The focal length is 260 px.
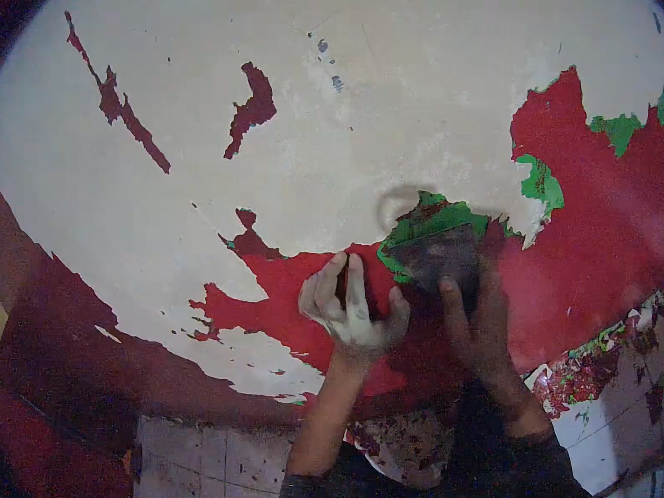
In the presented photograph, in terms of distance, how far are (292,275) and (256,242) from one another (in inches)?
2.04

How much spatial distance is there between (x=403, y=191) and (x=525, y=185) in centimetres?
11.4

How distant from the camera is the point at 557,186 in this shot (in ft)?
0.562

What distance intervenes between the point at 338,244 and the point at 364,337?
0.296 feet

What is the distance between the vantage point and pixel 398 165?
17.4 cm

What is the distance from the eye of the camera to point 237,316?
0.299 meters

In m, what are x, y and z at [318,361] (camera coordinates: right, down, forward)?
(-0.022, 0.174, 0.378)

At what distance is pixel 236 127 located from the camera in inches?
5.94

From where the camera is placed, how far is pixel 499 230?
0.687 feet

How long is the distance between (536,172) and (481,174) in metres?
0.058

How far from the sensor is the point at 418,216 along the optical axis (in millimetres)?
204

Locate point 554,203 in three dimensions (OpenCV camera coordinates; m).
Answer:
(0.217, -0.049, 0.184)

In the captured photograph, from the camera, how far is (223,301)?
276mm

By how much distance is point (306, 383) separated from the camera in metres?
0.464

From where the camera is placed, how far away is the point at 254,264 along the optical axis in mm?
238

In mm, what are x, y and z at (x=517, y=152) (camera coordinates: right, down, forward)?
(144, -79, 156)
